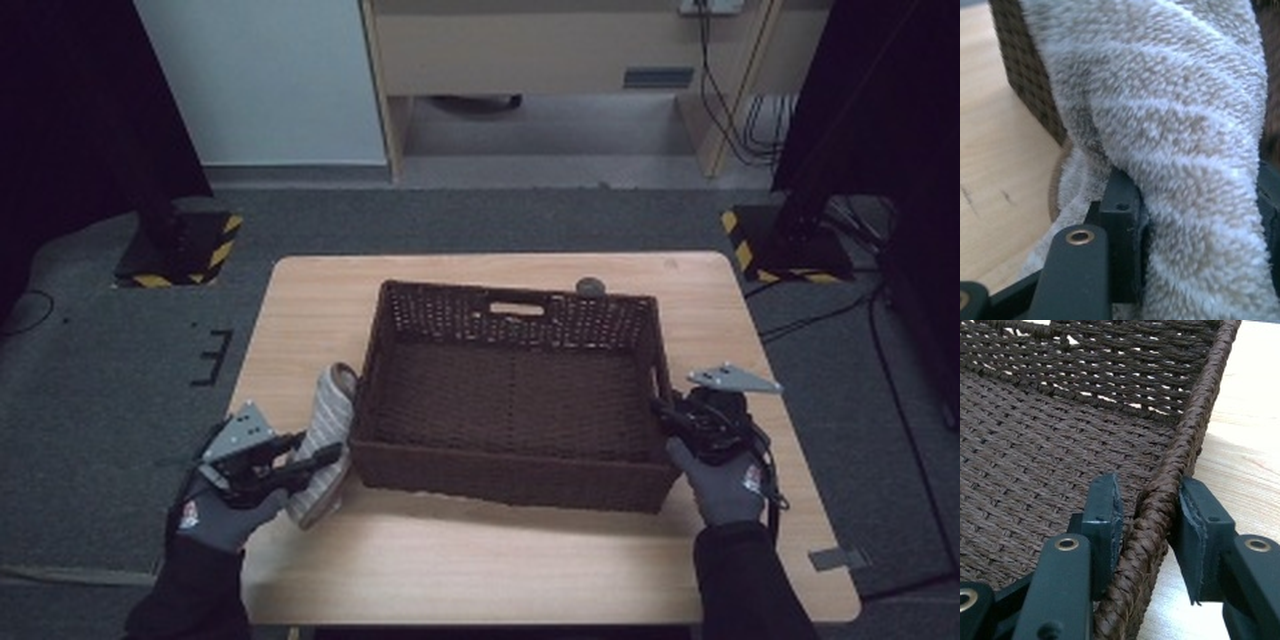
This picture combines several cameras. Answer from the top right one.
Prompt: How far off is pixel [1066, 10] from whoever took this picture? Use mm.
Response: 94

Prompt: Determine whether pixel [1129, 8] is positioned at a distance of less than 190 millimetres from the camera.
Response: Yes

Prompt: Now determine: pixel [976, 208] or pixel [1226, 260], which is farther from the camera?
Response: pixel [976, 208]

Prompt: Is the towel at pixel [1174, 124] less than 46 millimetres out from the lens?
Response: No

Prompt: Let me know the depth of pixel [1105, 261]. Use mm.
Response: 65

Prompt: Where along the depth axis is pixel [1177, 252], counting from the camera? Use mm.
Response: 76

Prompt: From the camera, how far is pixel [1098, 264]? Use mm.
Response: 64

Prompt: How far from the towel at pixel [1174, 124] is pixel [976, 208]? Use mm.
Response: 186

